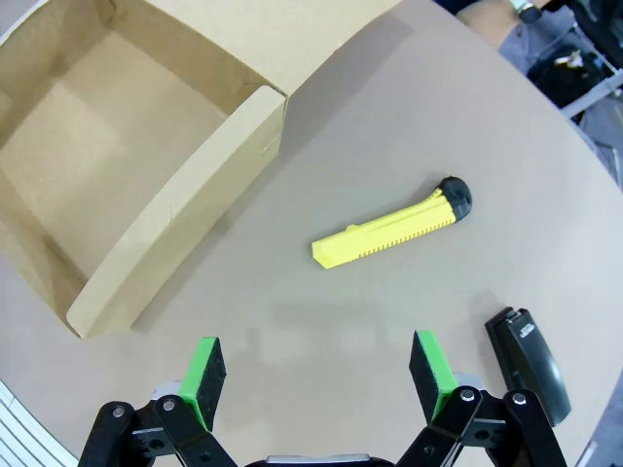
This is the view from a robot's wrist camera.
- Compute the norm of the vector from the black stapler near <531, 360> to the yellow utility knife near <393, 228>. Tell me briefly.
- Roughly 6.4 in in a straight line.
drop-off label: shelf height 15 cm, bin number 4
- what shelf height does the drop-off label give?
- 15 cm
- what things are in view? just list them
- cardboard box, yellow utility knife, black stapler, gripper fingers, table
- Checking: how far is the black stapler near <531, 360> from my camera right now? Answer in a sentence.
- I'd estimate 9.5 in.
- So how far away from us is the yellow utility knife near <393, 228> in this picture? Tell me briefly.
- About 10.6 in from the camera.
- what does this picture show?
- it shows a gripper over a light table holding an open cardboard box, a yellow box cutter and a black stapler.
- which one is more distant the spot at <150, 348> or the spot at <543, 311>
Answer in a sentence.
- The farther one is the spot at <543, 311>.
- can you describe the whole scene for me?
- an open cardboard box sits on a pale table, with a yellow utility knife and a black stapler nearby. the gripper's black and green fingers reach in from the bottom, and part of a person can be seen in the top right corner.
